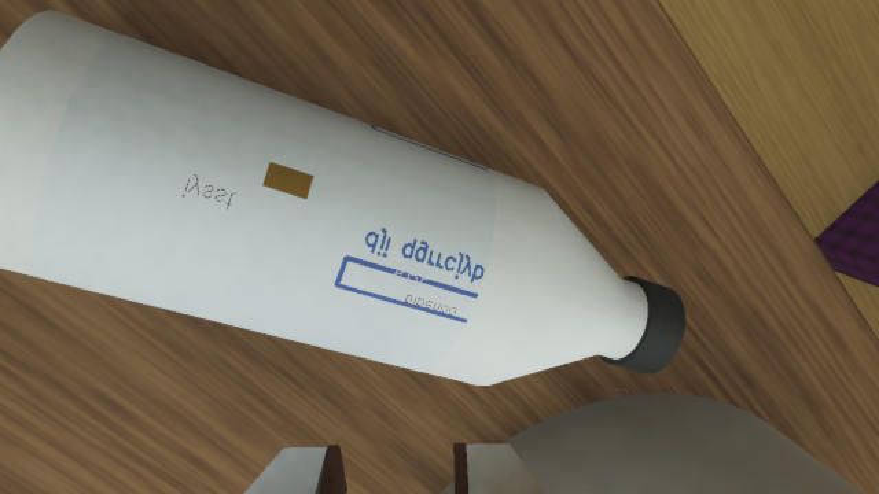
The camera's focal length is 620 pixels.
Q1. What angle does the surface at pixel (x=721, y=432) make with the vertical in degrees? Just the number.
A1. 0

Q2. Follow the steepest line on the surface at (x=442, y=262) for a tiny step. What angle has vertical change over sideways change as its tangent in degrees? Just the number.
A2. 14

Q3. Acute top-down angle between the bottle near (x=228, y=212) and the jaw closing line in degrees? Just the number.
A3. 22

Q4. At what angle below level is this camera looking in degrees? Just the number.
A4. 70

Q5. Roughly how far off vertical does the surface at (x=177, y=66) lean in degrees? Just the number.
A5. 18

